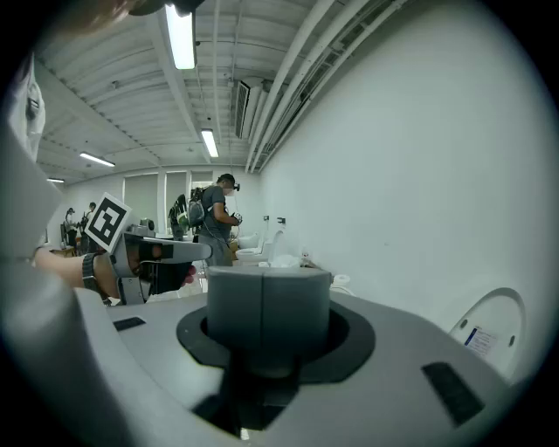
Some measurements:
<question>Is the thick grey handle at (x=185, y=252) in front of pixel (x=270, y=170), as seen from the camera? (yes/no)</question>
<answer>yes</answer>
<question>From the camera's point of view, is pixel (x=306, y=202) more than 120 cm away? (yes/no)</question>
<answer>yes</answer>
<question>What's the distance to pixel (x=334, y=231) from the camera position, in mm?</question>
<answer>About 1121 mm.</answer>
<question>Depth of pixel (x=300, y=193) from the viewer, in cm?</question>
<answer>166.1 cm or so.</answer>
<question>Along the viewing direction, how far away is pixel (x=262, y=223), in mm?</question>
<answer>3471 mm, roughly.</answer>
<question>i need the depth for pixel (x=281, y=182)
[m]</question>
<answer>Close to 2.254 m.</answer>
